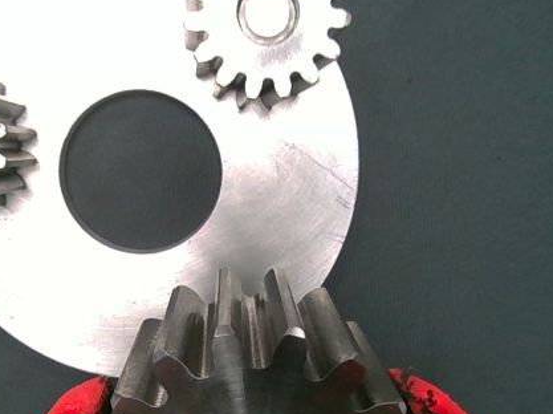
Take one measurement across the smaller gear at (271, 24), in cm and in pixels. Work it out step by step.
Real span ≈ 4.1 cm
Opposite edges: (184, 24), (348, 24)
Span in the image = 348 − 184 = 164 px
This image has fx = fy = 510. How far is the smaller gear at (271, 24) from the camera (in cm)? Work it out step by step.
Distance = focal length × real span / span in the image = 510 × 4.1 / 164 = 12.8 cm
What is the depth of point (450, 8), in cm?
15.8
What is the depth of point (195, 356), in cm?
8.0
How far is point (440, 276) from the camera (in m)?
0.177
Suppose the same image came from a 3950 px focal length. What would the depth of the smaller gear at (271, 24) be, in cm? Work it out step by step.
Distance = focal length × real span / span in the image = 3950 × 4.1 / 164 = 98.7 cm
